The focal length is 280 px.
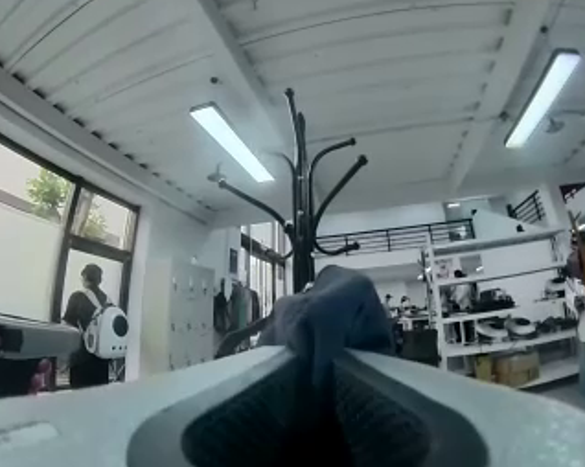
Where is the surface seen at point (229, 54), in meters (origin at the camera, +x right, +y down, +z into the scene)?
(-0.407, -1.083, 1.486)

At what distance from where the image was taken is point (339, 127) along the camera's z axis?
8.172 ft

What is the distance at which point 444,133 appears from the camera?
8.102 feet

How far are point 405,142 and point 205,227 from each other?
3176 millimetres

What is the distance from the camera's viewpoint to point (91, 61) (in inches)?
63.15

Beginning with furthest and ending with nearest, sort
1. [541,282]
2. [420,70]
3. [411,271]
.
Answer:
1. [411,271]
2. [541,282]
3. [420,70]

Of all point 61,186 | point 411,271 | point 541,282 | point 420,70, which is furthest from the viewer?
point 411,271

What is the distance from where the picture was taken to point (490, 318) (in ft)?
9.225

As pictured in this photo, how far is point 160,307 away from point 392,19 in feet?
11.184

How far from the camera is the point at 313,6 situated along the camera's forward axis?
52.37 inches

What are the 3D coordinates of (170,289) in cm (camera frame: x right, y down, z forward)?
(-136.2, 63.1, 298.2)

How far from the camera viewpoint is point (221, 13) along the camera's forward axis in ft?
4.481

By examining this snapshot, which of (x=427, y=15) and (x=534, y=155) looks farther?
(x=534, y=155)

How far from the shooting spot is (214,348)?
3.575 meters

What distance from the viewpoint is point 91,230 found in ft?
9.232

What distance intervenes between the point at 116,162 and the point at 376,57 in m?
2.747

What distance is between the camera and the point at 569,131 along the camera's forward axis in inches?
83.82

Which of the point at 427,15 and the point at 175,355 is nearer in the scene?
the point at 427,15

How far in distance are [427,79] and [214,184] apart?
2.788 m

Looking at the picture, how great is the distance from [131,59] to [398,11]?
1.836 m

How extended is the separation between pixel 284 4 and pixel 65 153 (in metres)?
2.415

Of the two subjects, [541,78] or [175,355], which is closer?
[541,78]

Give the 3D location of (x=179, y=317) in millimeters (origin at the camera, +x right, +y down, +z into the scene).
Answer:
(-1294, 960, 3050)
